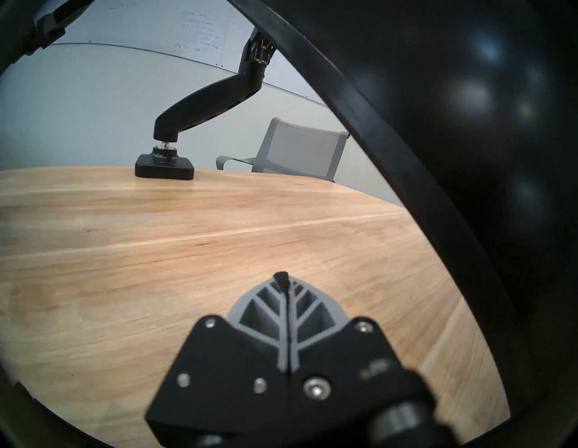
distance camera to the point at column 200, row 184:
14.8 in
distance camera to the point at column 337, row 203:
18.1 in
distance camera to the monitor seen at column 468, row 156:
2.6 in
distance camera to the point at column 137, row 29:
41.6 in
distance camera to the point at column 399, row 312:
6.6 in
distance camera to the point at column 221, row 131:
65.3 in
